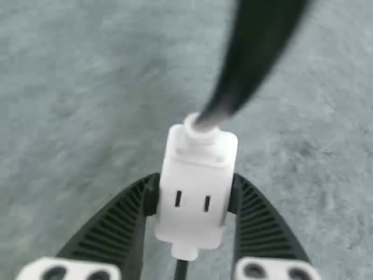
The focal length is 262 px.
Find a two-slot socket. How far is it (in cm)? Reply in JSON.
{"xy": [195, 193], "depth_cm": 12.0}
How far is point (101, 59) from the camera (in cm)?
18.1
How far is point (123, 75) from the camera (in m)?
0.18
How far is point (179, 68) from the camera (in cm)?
19.4
